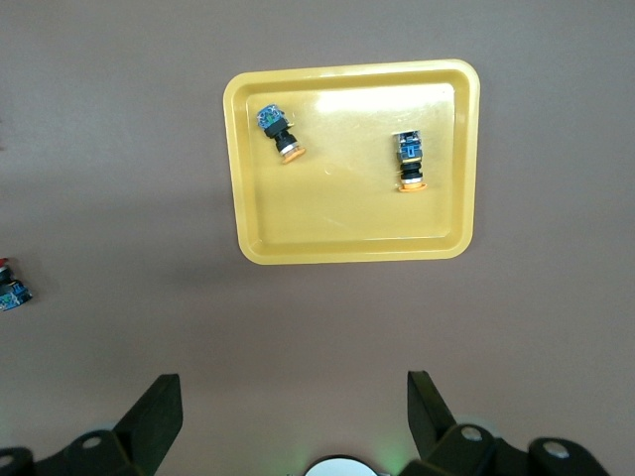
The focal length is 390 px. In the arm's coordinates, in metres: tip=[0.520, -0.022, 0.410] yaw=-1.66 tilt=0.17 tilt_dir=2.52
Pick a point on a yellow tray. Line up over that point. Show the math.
Yellow tray: pixel (327, 207)
Spot straight below the gripper: (333, 207)
Error right in the picture ≈ -0.007 m
Error up in the picture ≈ 0.000 m
Picture right, in the arm's axes = (cos(yaw), sin(yaw)) = (cos(-1.66), sin(-1.66)) = (-0.089, -0.996)
Picture up, in the arm's axes = (-sin(yaw), cos(yaw)) = (0.996, -0.089)
Move = error right × picture right + error up × picture up = -0.007 × (-0.089, -0.996) + 0.000 × (0.996, -0.089) = (0.001, 0.007) m
Target = tip + move = (0.520, -0.022) + (0.001, 0.007) = (0.521, -0.015) m
Distance to move = √(0.001² + 0.007²) = 0.007 m
Lined up already (within 0.02 m)? 0.007 < 0.02, so yes
